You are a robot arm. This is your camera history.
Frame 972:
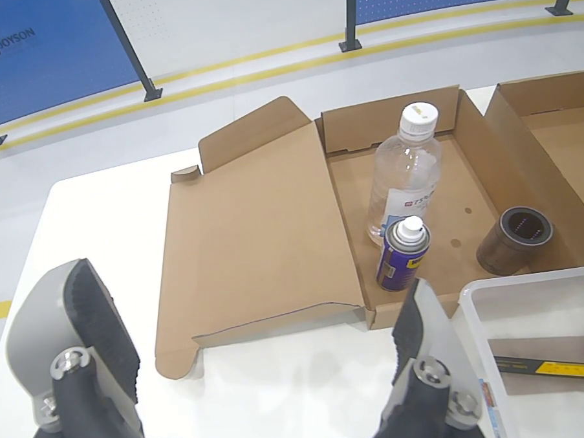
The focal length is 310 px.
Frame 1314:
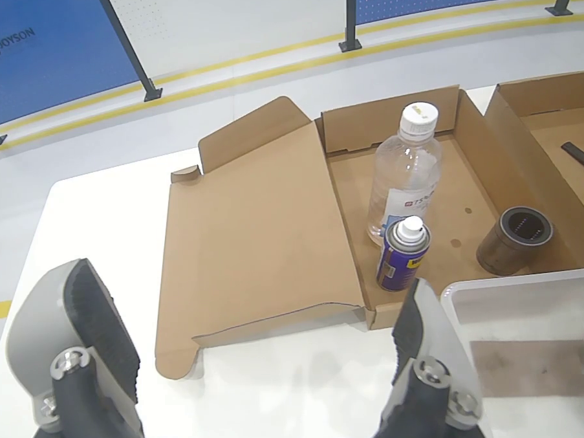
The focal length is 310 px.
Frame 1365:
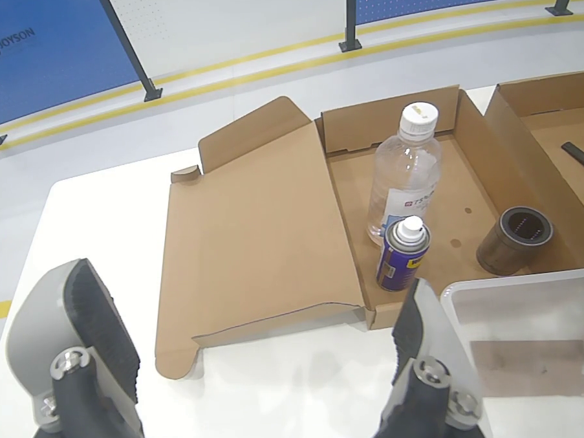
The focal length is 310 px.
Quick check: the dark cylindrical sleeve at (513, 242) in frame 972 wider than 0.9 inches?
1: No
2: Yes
2
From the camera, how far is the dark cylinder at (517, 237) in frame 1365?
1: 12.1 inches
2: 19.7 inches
1
